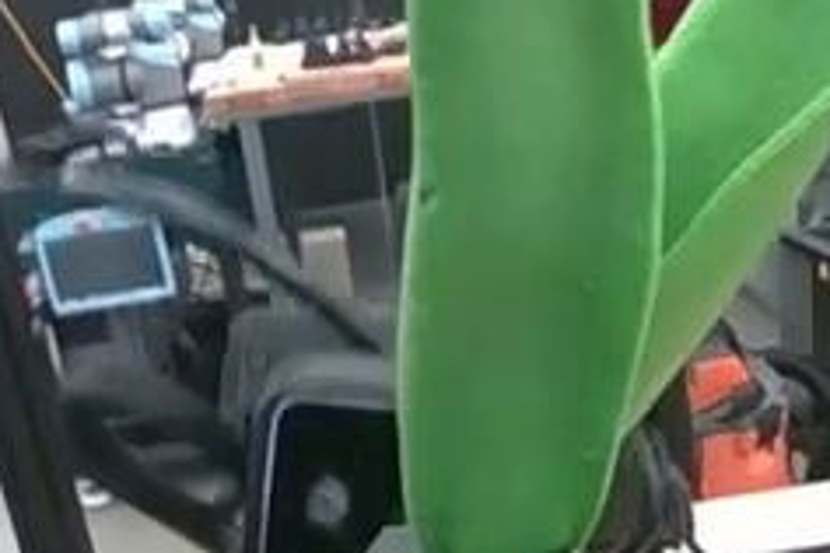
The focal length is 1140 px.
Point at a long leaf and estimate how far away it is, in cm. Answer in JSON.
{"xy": [530, 1], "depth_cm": 8.5}
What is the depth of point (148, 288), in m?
2.707
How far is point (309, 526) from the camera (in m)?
0.221
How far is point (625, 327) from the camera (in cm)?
9.1
